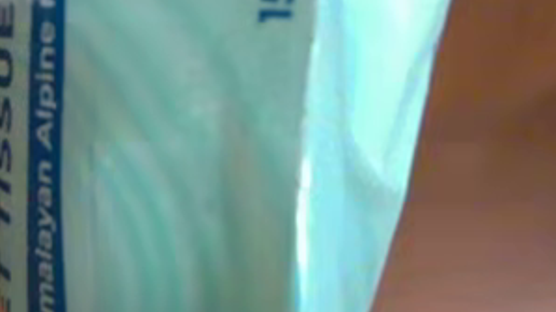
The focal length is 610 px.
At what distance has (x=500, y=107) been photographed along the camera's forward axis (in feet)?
0.798

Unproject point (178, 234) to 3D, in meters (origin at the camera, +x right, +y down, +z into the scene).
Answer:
(-0.010, 0.007, 0.057)

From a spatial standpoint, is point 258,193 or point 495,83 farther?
point 495,83

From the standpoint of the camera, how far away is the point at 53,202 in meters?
0.058

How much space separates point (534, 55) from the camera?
24.5 centimetres

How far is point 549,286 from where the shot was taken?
24.3 cm

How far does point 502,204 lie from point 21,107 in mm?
214

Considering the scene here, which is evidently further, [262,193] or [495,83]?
[495,83]

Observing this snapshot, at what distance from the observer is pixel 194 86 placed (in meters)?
0.054

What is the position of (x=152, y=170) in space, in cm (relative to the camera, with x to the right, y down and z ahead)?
(-1.2, 0.1, 5.6)

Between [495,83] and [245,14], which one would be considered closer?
[245,14]

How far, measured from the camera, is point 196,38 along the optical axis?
0.053 m

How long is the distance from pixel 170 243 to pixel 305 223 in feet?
0.042

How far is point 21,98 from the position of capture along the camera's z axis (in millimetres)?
58

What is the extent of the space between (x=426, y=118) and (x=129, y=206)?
198 mm

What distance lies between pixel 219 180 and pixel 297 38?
0.015 m

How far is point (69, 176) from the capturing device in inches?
2.24

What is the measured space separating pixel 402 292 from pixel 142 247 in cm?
19.4

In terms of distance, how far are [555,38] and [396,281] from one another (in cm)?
11.0

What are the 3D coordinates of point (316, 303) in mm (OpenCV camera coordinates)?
(3, 14, 60)

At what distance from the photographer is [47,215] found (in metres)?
0.059
